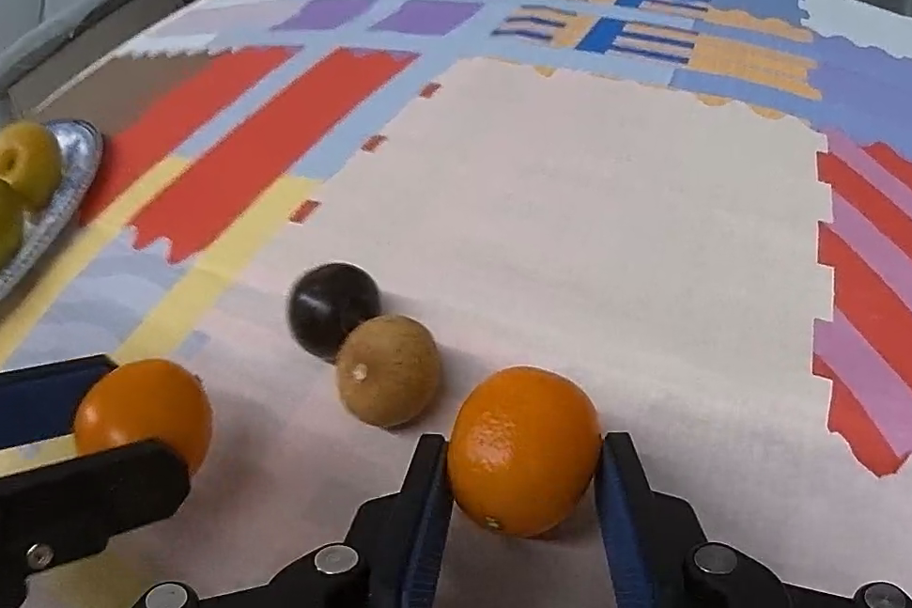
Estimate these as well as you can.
> I'm about to grab the brown kiwi at 386,362. How wide is it (millimeters)? Leave out the unit.
26
> Looking at this photo, what's the depth of the brown kiwi at 386,362 (millimeters)? Leave out the unit.
133
